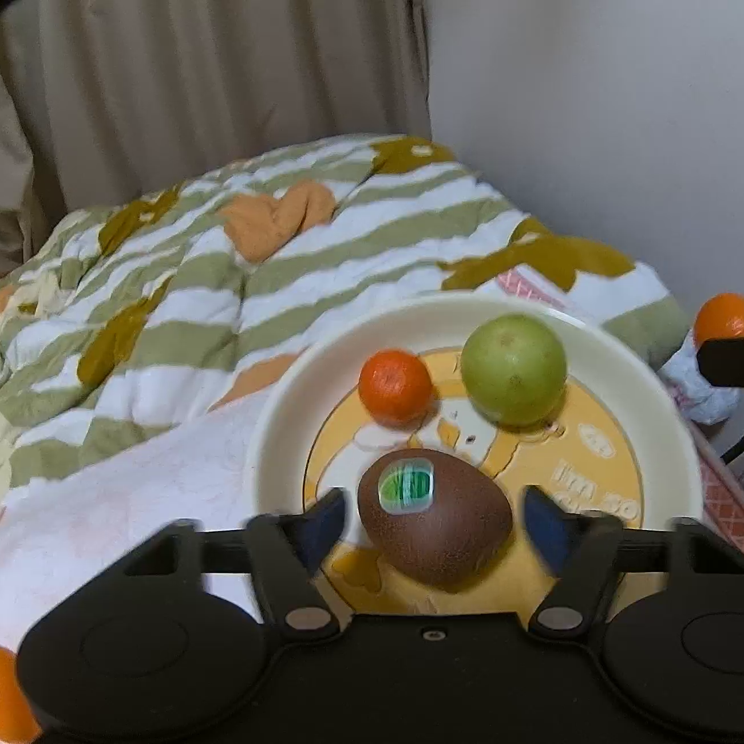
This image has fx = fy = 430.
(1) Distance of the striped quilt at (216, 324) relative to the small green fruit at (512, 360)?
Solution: 47.0cm
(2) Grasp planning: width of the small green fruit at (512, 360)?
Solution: 5.0cm
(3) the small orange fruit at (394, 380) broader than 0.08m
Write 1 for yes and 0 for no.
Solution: 0
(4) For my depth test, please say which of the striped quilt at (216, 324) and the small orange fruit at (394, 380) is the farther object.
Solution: the striped quilt
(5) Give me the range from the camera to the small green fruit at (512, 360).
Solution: 18.9cm
